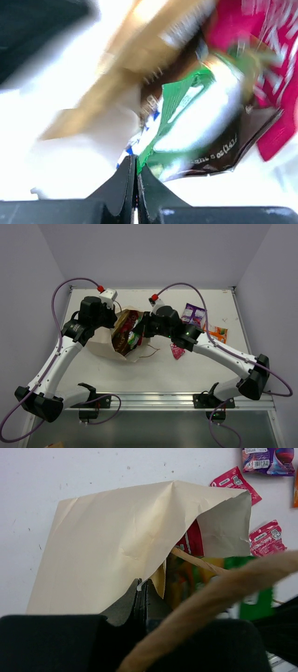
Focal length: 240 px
Q: Could you figure out which of the dark brown bag at (224, 154) and the spot at pixel (5, 14) is farther away?
A: The dark brown bag at (224, 154).
Q: Please determine how far apart the spot at pixel (120, 199) and the dark brown bag at (224, 154) are.
A: 17.0 cm.
Q: Need the closer of the spot at pixel (120, 199) and the spot at pixel (24, 15) to the camera.
A: The spot at pixel (120, 199).
Q: What's the camera's distance to the spot at pixel (126, 204)?
A: 7.7 cm.
